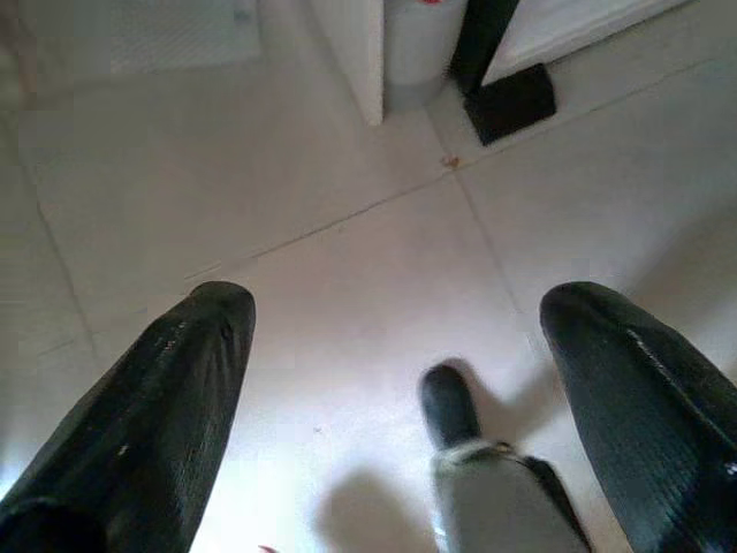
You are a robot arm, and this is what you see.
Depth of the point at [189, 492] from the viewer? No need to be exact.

70mm.

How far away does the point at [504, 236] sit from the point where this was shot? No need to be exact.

653mm.

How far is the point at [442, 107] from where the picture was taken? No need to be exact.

667mm.

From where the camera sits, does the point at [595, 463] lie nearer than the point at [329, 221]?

Yep.

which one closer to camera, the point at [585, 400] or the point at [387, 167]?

The point at [585, 400].

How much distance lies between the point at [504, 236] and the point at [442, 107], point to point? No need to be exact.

202mm.

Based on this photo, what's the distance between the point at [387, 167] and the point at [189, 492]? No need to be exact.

623mm.

